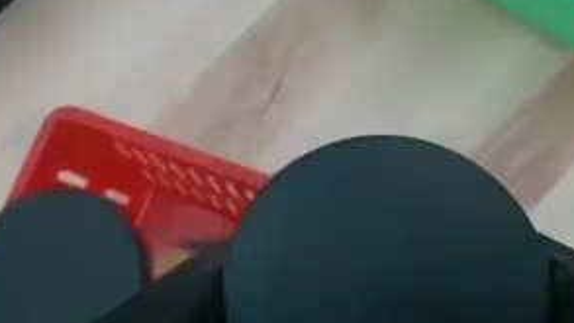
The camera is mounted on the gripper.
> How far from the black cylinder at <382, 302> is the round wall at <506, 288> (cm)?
1.7 centimetres
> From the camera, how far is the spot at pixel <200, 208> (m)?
0.231 metres
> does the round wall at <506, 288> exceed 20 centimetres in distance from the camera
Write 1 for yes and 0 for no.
0
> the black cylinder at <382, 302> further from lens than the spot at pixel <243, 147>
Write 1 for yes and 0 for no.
0
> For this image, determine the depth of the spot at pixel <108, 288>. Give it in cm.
13.6 centimetres
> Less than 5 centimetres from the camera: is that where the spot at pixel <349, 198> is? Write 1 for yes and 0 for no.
0
